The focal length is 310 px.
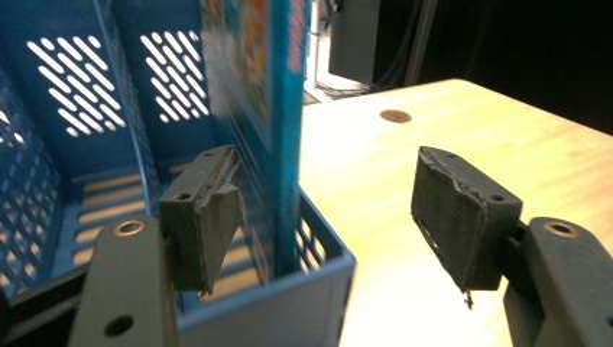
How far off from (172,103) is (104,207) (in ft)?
0.391

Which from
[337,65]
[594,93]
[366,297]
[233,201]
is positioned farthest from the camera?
[337,65]

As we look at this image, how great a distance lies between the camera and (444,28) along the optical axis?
4.729 ft

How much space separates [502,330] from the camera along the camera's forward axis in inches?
8.39

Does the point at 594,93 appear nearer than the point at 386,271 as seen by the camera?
No

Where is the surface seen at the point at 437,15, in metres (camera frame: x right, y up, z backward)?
(0.583, 0.708, -1.390)

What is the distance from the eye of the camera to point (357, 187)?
336mm

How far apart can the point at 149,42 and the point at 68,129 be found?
4.39 inches

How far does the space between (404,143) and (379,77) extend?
157.1 cm

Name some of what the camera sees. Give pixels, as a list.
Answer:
- colourful book [271,109]

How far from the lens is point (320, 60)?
2.603m

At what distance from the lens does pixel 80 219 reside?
0.279m

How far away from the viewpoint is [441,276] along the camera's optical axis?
9.71 inches

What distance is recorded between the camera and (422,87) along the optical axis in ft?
1.943

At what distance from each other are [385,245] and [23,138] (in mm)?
301

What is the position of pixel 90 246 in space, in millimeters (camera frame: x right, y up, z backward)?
(-176, -59, -253)

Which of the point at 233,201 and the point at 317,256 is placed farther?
the point at 317,256

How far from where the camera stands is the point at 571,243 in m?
0.064
